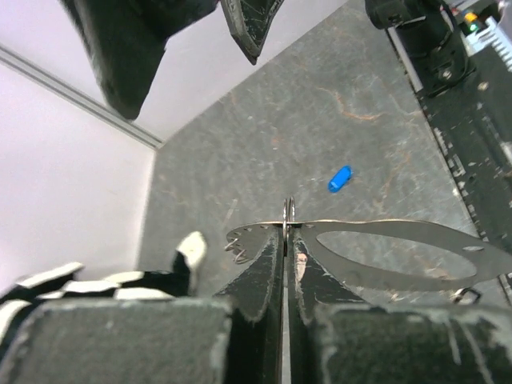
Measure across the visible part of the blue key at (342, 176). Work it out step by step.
Real span ~ 4.7 cm
Edge pixels: (329, 190), (351, 168)
Apparent span = sqrt((351 - 329)**2 + (190 - 168)**2) = 31 px
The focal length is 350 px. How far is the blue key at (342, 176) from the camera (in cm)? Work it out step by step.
Depth = focal length * real span / apparent span = 350 * 4.7 / 31 = 53.1 cm
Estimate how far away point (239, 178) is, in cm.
70.1
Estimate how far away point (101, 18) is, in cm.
16.4
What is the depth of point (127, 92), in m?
0.168
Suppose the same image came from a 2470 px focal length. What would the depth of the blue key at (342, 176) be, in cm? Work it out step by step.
Depth = focal length * real span / apparent span = 2470 * 4.7 / 31 = 374.5 cm
